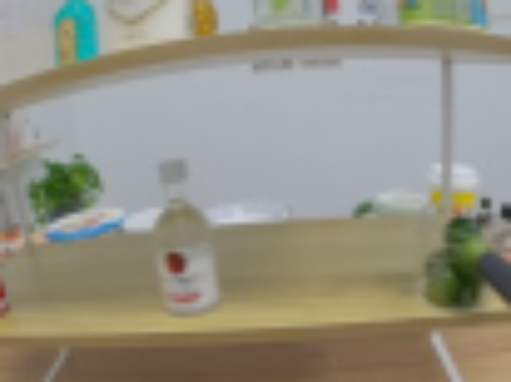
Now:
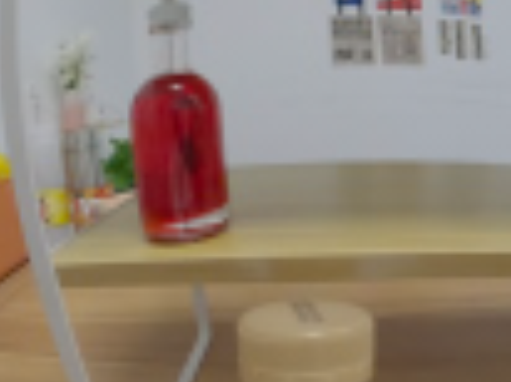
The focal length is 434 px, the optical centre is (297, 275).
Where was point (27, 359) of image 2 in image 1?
out of view
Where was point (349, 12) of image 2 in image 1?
hidden
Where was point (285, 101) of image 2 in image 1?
[209, 110]
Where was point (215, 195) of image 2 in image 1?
out of view
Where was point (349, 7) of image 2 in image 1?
hidden
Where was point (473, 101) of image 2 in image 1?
[392, 99]
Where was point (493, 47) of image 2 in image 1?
hidden
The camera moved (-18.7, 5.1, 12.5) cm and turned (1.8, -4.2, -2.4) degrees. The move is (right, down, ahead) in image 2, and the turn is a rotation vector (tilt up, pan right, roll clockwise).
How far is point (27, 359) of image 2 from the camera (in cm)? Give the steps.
Match in image 1: out of view, so can't triangulate
Depth by eye ≈ 37.2 cm
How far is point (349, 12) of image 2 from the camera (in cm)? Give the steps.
Match in image 1: hidden, so can't triangulate
Depth by eye ≈ 165.5 cm
